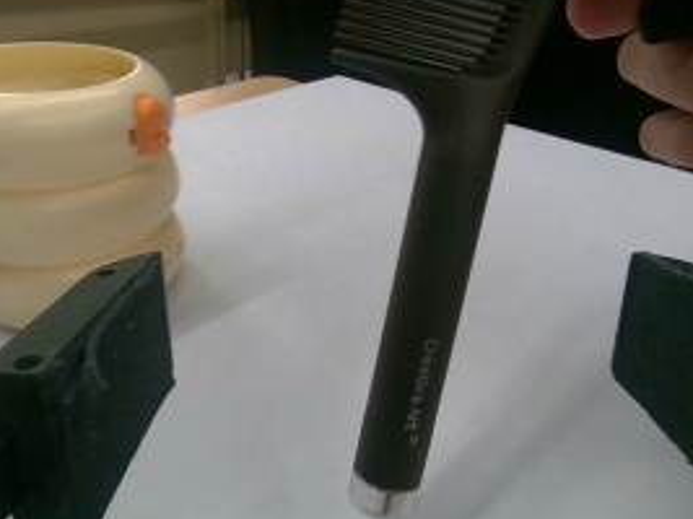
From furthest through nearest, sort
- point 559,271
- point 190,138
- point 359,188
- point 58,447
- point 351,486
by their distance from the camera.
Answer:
point 190,138 > point 359,188 > point 559,271 > point 351,486 > point 58,447

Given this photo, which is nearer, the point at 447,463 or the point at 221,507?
the point at 221,507

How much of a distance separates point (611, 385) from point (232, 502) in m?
0.162

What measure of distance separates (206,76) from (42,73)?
1.665 m

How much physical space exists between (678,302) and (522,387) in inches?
6.08

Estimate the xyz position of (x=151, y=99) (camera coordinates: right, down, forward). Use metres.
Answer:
(-0.074, -0.060, 0.213)

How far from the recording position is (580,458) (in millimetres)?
204

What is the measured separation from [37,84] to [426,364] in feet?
0.729

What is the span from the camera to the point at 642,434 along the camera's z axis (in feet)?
0.705

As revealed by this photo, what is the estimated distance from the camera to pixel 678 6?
0.158 metres

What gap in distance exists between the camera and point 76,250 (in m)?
0.213

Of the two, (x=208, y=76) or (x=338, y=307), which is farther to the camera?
(x=208, y=76)

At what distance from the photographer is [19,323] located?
226 millimetres

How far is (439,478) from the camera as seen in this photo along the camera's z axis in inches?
7.51

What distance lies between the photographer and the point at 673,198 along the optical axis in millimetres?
406

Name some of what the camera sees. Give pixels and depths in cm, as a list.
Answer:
- handle (442, 263): 13.6 cm
- cup (37, 185): 19.7 cm

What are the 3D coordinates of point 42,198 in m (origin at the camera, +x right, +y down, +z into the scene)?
(-0.110, -0.022, 0.201)

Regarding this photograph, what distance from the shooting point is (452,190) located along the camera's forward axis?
5.28 inches
